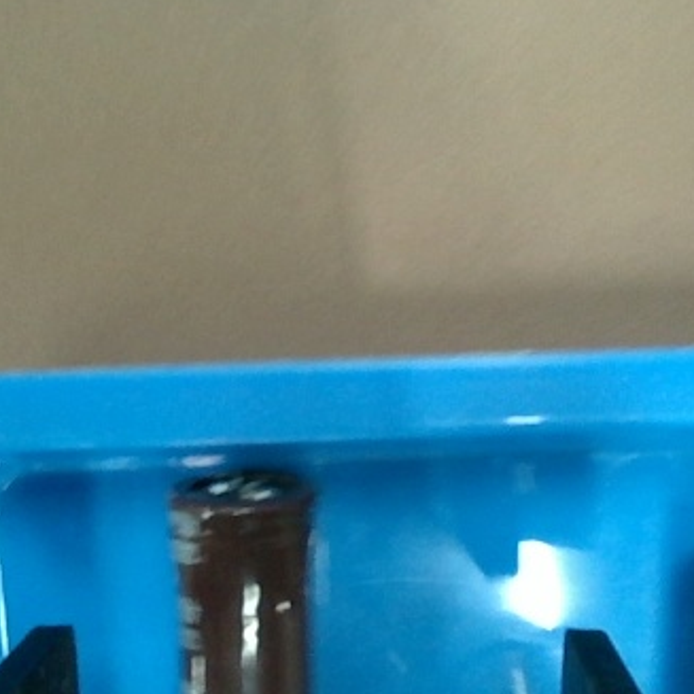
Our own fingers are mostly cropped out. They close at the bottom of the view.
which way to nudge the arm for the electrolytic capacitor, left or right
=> left
